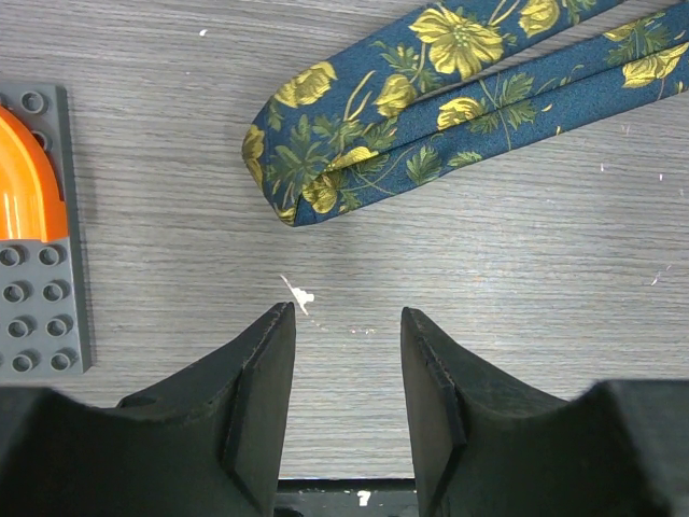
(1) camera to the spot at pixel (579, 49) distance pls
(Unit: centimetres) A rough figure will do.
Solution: about 22 centimetres
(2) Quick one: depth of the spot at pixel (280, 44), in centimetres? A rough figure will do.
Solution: about 21 centimetres
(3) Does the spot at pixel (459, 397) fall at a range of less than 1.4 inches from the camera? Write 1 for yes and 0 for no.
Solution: 0
